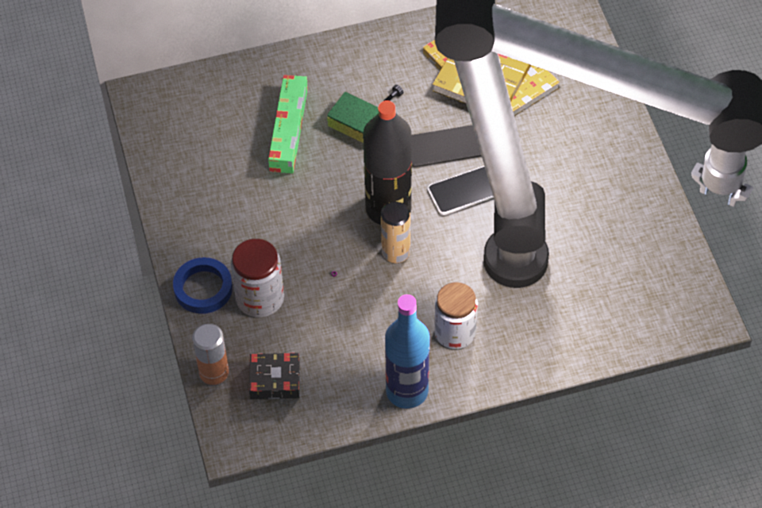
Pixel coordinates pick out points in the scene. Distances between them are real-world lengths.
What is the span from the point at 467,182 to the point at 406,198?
0.497 ft

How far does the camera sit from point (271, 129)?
3.678 meters

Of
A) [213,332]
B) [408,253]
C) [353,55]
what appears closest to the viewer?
[213,332]

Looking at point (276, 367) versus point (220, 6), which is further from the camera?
point (220, 6)

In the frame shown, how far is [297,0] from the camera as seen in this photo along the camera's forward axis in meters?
3.709

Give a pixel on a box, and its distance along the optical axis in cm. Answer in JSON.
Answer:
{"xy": [274, 375], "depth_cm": 334.5}

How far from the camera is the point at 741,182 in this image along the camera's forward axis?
10.559 ft

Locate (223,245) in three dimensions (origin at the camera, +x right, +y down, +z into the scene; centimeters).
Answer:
(-29.5, -1.6, 353.3)

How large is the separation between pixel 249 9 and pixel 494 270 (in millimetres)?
729

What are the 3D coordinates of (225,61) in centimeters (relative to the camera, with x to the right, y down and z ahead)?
(-31.2, -38.5, 377.1)

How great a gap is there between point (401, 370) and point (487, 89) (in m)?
0.526

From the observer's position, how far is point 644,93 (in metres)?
2.987

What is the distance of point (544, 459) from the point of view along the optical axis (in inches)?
161.12

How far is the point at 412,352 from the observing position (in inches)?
125.23

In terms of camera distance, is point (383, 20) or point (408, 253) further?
point (383, 20)

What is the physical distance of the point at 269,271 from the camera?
333.7cm

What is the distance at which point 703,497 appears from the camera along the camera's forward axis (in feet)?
13.253

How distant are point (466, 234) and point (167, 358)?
98.9cm
